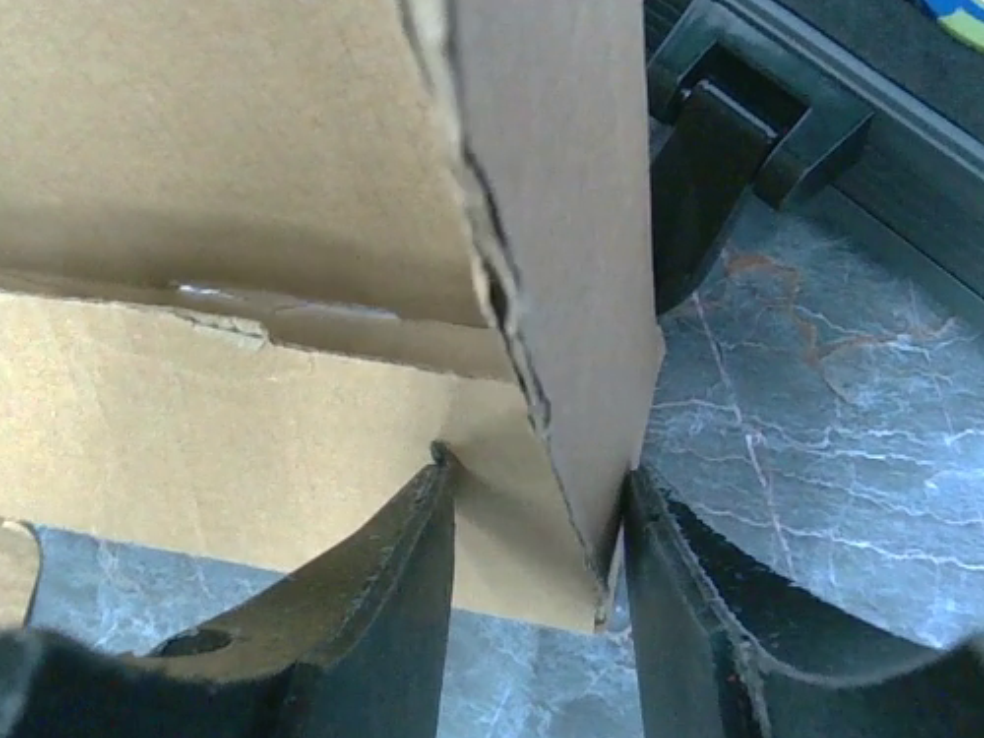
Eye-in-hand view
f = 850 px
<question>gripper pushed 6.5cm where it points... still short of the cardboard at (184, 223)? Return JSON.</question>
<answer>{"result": false}</answer>
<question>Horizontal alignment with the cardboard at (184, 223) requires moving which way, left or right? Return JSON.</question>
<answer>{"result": "left"}</answer>
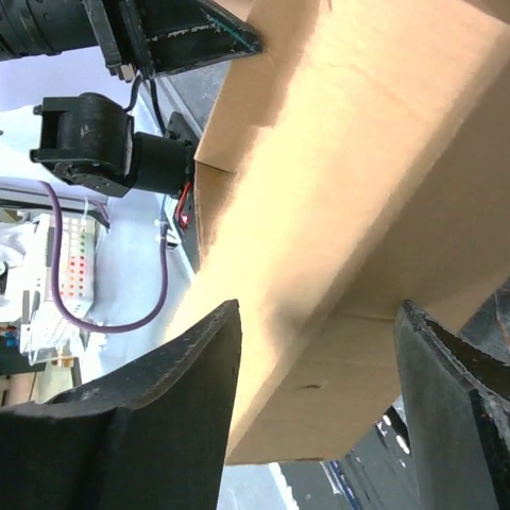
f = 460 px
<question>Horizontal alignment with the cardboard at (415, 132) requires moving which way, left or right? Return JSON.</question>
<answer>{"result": "right"}</answer>
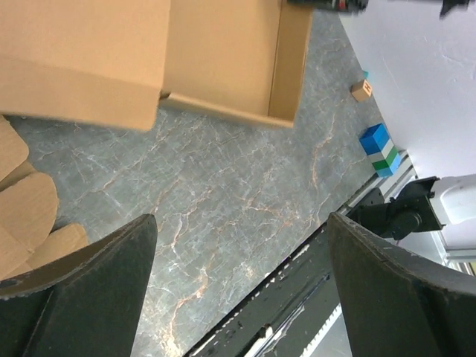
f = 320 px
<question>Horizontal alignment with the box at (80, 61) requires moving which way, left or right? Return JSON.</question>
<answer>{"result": "left"}</answer>
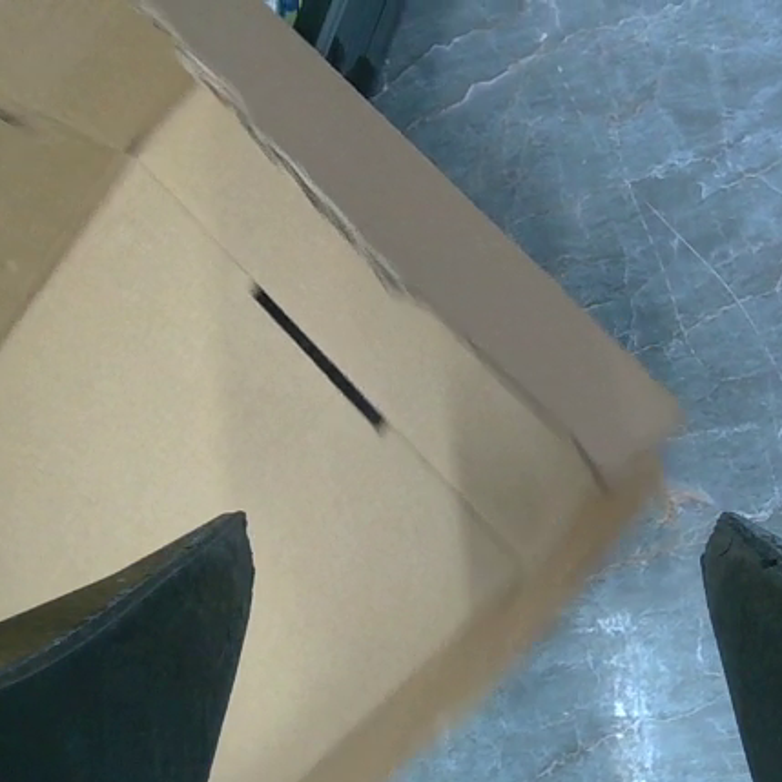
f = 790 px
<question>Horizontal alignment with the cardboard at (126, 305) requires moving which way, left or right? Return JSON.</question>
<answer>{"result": "left"}</answer>
